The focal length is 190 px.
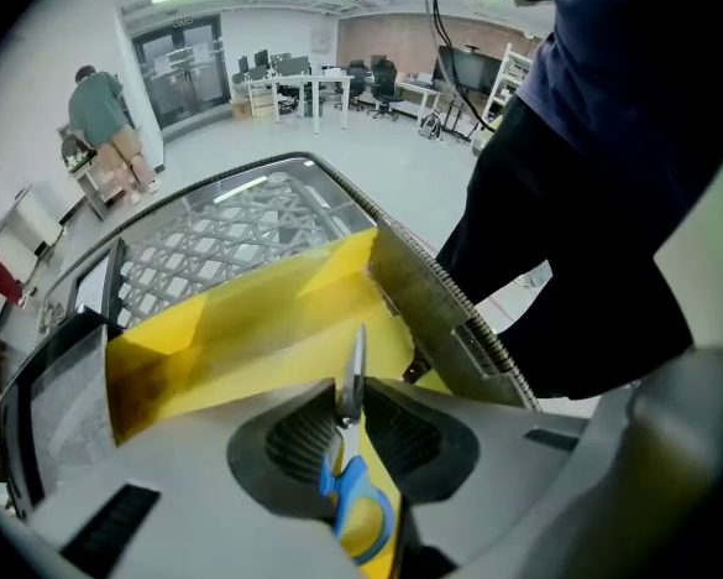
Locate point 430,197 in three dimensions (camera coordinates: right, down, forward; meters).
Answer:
(0.604, -0.794, 1.475)

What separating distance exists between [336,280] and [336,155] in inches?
83.25

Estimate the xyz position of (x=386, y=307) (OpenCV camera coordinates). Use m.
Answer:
(0.023, 0.017, 0.175)

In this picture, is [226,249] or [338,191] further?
[338,191]

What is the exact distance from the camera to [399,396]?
7.4 cm

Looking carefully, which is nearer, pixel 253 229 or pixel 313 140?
pixel 253 229

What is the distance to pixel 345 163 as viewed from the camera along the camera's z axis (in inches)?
64.29

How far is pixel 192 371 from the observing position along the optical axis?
0.345ft

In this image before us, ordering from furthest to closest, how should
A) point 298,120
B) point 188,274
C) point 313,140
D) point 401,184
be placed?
point 298,120 → point 313,140 → point 401,184 → point 188,274

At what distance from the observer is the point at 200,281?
0.486 ft

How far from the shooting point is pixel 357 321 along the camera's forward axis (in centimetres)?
16.2

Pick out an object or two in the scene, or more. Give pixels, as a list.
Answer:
- open yellow box [241, 333]

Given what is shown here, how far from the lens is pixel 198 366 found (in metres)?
0.108

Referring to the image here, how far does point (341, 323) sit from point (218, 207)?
0.744 feet

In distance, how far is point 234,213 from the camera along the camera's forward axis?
0.196 meters

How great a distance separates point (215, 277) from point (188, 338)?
7.0 cm

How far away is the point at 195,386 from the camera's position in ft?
0.332

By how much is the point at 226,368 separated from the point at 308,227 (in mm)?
160
